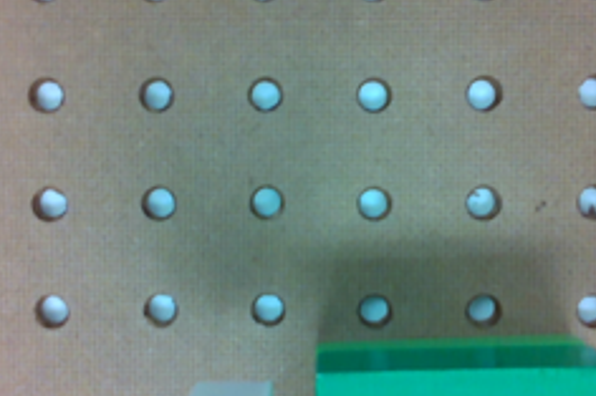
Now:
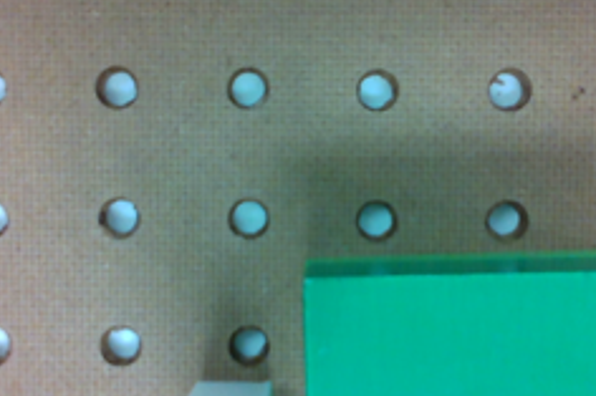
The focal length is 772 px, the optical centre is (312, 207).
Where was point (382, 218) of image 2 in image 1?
[379, 307]
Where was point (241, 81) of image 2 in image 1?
[261, 196]
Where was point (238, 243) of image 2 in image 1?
[260, 330]
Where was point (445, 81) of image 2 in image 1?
[430, 196]
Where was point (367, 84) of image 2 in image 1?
[366, 197]
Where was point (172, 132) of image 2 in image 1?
[205, 239]
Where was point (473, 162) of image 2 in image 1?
[454, 262]
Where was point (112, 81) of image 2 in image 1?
[154, 196]
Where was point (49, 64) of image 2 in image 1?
[102, 184]
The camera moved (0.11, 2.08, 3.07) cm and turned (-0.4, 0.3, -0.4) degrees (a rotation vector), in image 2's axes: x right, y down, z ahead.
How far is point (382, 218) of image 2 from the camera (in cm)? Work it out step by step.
Same point in image 1: (379, 307)
Lens distortion: small
With the camera's turn undone = (379, 307) rotated by (0.4, -0.3, 0.4) degrees = (374, 302)
Disparity in y = 302 - 218 = 84 px
Pixels from centre = 302 - 207 = 95 px
Depth = (focal length * move down - pixels from centre * move ahead) / disparity = (772 * 2.08 - 95 * 3.07) / 84 = (1605.76 - 291.65) / 84 = 1314.11 / 84 = 15.6 cm
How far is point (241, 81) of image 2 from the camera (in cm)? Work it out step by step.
Same point in image 1: (261, 196)
Lens distortion: small
With the camera's turn undone = (261, 196) rotated by (0.4, -0.3, 0.4) degrees = (257, 190)
Disparity in y = 190 - 81 = 109 px
Pixels from centre = 190 - 207 = -17 px
Depth = (focal length * move down - pixels from centre * move ahead) / disparity = (772 * 2.08 - (-17) * 3.07) / 109 = (1605.76 - (-52.19)) / 109 = 1657.95 / 109 = 15.2 cm
